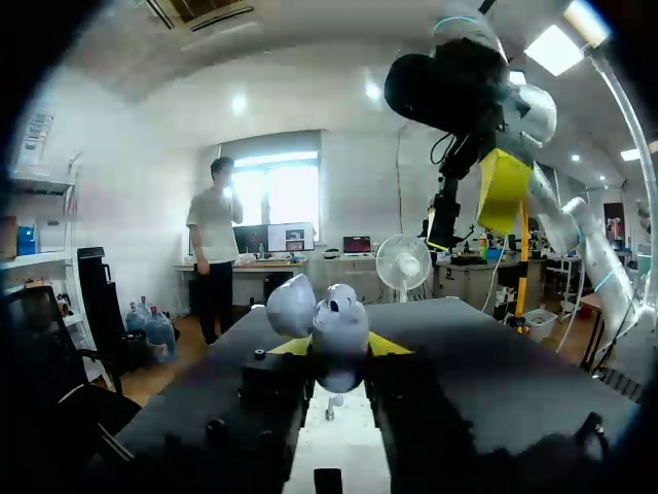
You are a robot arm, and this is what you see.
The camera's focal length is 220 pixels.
Q: Length of the straight line joining the case at (x=324, y=322) and pixel (x=240, y=242)? (in m) Roughly is fine. Digits only.
A: 2.6
Q: what depth is the case at (x=324, y=322) at
(in m) Roughly is fine. Digits only.
A: 0.1
Q: What is the distance between the camera and pixel (x=246, y=265)? (in m) Roughly is fine. Digits only.
A: 2.0
Q: What's the z-distance of pixel (x=267, y=144) from the camera? (in m) Roughly is fine. Digits only.
A: 2.8
Q: Checking: how far is pixel (x=246, y=265) from pixel (x=267, y=144)? (in m) Roughly is fine. Digits only.
A: 1.8
Q: Can you tell how far pixel (x=240, y=242) is from the camera? (in m) Roughly is fine. Digits only.
A: 2.5
Q: please estimate depth for pixel (x=372, y=192)
(in m) Roughly is fine. Digits only.
A: 2.8
Q: For my depth test, please say which of pixel (x=338, y=326) and pixel (x=442, y=355) is the farther object.
A: pixel (x=442, y=355)
